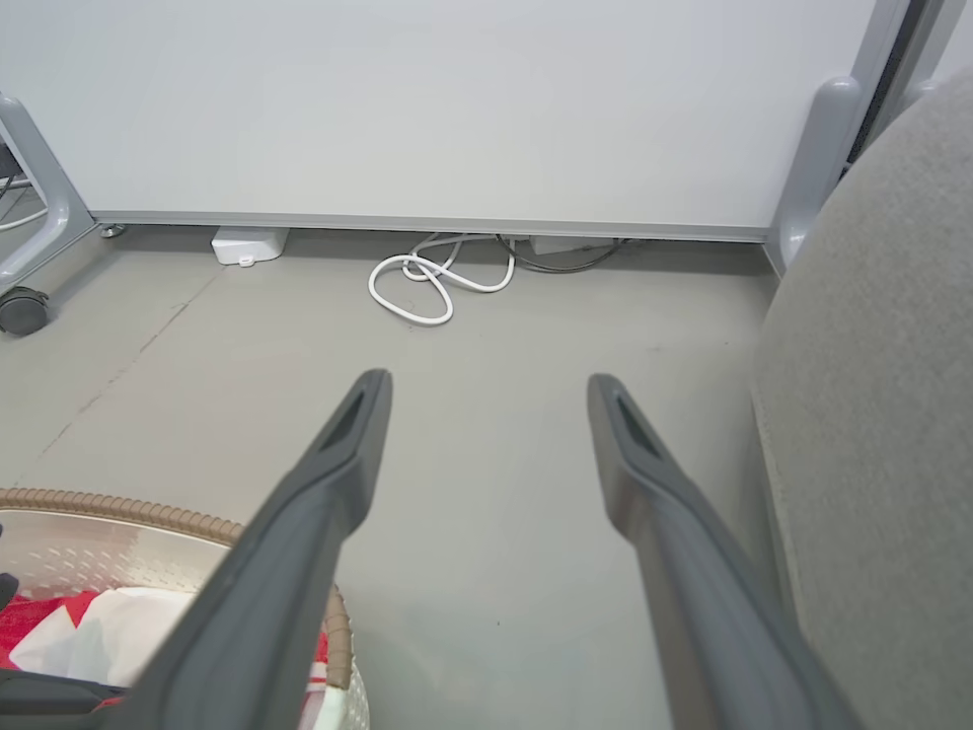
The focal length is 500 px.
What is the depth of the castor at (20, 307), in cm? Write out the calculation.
Physical size ≈ 6.0 cm
Edges: (11, 289), (33, 333)
Apparent size = √((33 − 11)² + (333 − 289)²) = 49 px
Depth = focal length × physical size ÷ apparent size = 500 × 6.0 ÷ 49 = 61.2 cm
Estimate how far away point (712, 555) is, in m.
0.065
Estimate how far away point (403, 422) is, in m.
0.502
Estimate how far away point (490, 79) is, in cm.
50.5
